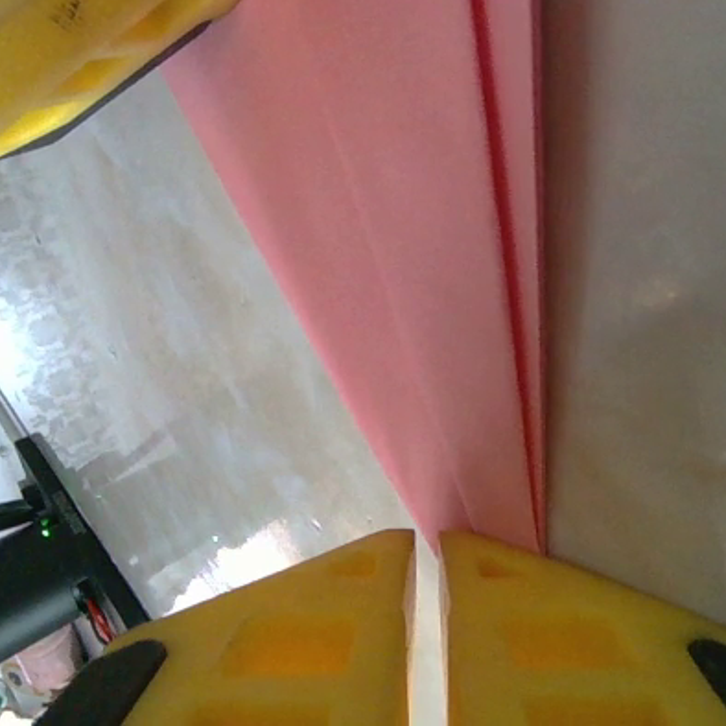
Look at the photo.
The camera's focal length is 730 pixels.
Going by the hand-eye camera, the hand must shift toward the pink sheet at pixel 351,104 up.
Lining my fingers up with the pink sheet at pixel 351,104 takes a sideways move of 0.9 cm left.
Along the gripper's pointing direction, the pink sheet at pixel 351,104 lies ahead of the fingertips by 1.0 cm.
